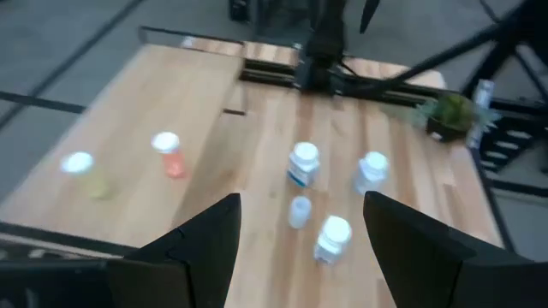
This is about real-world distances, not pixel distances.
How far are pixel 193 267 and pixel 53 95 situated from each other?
2452 mm

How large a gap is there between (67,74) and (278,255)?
7.842ft

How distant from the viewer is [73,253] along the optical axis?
28.2 cm

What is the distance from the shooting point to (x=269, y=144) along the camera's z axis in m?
0.604

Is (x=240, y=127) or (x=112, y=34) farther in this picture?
(x=112, y=34)

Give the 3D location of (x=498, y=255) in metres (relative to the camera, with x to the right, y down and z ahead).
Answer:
(0.048, 0.021, 0.059)

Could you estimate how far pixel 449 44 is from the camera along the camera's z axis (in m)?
2.745

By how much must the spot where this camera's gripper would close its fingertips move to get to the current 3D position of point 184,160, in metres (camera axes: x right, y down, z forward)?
(-0.136, -0.014, 0.270)

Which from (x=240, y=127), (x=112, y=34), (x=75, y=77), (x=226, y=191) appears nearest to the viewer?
(x=226, y=191)

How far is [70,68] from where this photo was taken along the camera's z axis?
6.938 feet

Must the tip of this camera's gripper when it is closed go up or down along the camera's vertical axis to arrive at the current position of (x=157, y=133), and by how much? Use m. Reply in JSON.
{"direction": "up", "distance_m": 0.053}

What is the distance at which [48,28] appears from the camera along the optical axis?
95.86 inches

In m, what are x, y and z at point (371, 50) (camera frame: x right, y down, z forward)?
(0.885, -1.002, 2.585)

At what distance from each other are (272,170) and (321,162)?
0.106 m

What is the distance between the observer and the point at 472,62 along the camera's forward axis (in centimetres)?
229.8

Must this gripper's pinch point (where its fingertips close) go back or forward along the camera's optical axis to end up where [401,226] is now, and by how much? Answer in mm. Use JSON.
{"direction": "back", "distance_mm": 31}

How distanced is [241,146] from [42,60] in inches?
97.37

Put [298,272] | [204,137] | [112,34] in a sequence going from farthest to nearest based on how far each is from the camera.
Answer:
[112,34] → [298,272] → [204,137]

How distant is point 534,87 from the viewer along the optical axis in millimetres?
2337

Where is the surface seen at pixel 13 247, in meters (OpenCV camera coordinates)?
(-0.290, 0.100, 0.303)

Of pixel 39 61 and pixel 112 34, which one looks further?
pixel 112 34

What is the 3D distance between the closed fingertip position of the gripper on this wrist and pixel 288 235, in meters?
0.386

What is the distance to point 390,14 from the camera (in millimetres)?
3081

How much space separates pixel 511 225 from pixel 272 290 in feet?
5.417

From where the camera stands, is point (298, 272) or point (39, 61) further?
point (39, 61)

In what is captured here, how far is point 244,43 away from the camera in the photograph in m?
0.846

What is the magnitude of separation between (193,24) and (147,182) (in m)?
2.704
